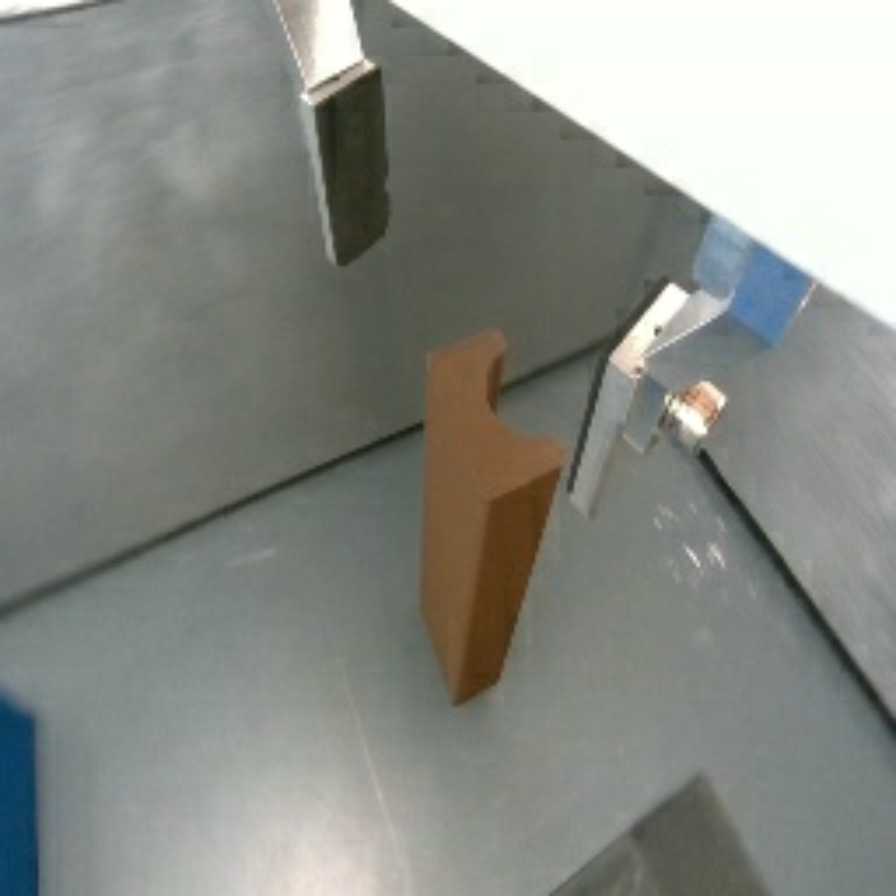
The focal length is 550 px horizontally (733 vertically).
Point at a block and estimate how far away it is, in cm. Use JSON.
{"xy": [491, 488], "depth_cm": 16.4}
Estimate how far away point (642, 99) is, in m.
0.08
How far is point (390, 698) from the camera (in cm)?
28.4
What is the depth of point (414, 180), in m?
0.33
